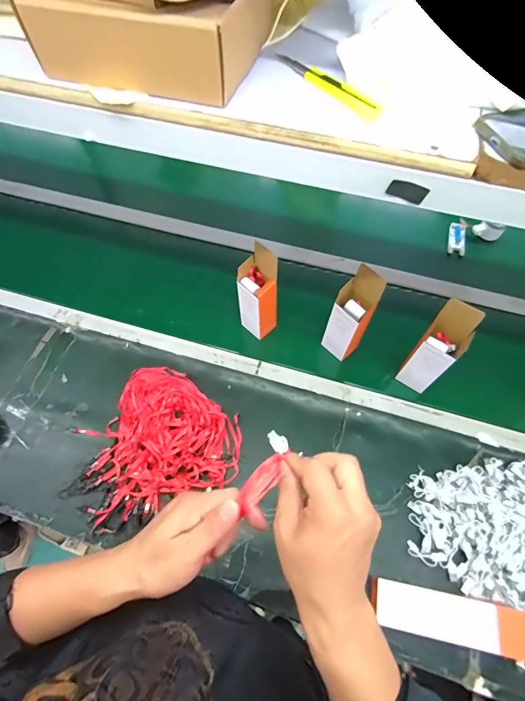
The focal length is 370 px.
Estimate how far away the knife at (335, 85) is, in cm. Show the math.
Edges: (278, 55), (375, 122)
Physical size across the line of sight ≈ 12.4 cm
Size in pixels = √((375 - 278)² + (122 - 55)²) = 118 px
Distance = focal length × physical size / size in pixels = 370 × 12.4 / 118 = 38.9 cm
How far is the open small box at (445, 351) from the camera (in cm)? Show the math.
Edges: (471, 305), (411, 389)
Physical size across the line of sight ≈ 20.0 cm
Size in pixels = √((471 - 411)² + (389 - 305)²) = 103 px
Distance = focal length × physical size / size in pixels = 370 × 20.0 / 103 = 71.8 cm
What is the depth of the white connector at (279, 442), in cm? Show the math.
Edges: (270, 430), (286, 453)
Physical size across the line of sight ≈ 2.7 cm
Size in pixels = √((286 - 270)² + (453 - 430)²) = 28 px
Distance = focal length × physical size / size in pixels = 370 × 2.7 / 28 = 35.7 cm
